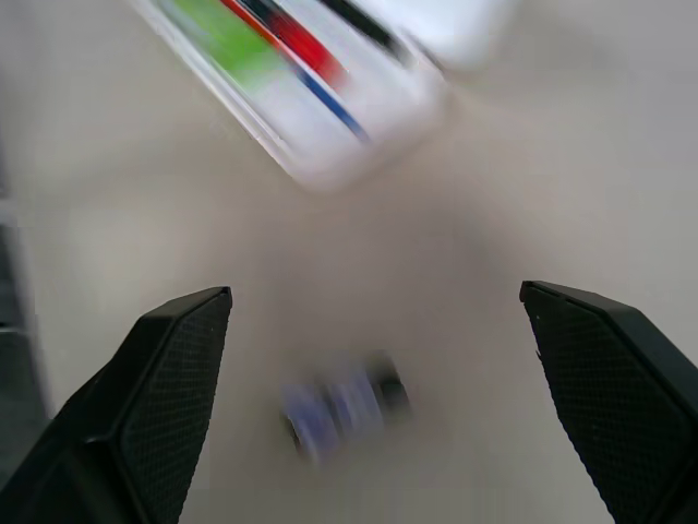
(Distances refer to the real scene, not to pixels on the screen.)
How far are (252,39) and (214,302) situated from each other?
192 mm

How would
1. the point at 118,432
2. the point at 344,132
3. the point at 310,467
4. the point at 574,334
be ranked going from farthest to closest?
the point at 344,132, the point at 310,467, the point at 574,334, the point at 118,432

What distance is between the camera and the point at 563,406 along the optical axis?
3.28 inches

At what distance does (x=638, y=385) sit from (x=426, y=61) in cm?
20.5

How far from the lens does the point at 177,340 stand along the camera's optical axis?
7.0 cm

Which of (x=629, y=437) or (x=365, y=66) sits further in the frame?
(x=365, y=66)

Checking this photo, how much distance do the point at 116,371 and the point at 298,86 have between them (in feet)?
0.628

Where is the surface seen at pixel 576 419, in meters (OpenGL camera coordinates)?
(0.043, -0.029, -0.079)

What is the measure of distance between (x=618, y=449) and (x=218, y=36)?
0.251 metres

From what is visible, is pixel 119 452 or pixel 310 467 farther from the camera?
pixel 310 467

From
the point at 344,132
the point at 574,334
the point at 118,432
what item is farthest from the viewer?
the point at 344,132

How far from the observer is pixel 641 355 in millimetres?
64

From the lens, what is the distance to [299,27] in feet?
0.767

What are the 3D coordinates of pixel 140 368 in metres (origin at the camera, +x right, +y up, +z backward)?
(-0.029, -0.016, -0.062)

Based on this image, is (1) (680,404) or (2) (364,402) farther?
(2) (364,402)

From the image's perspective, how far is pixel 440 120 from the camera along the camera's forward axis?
0.217 metres

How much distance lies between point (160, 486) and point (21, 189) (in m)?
0.215

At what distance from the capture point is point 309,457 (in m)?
0.139

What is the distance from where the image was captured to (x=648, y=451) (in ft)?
0.201

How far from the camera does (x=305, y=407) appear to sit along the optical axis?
0.487ft

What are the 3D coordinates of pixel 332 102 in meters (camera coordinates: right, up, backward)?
(-0.006, 0.080, -0.218)

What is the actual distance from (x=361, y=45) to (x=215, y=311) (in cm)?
18.9

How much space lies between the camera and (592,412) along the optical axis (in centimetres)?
7.4
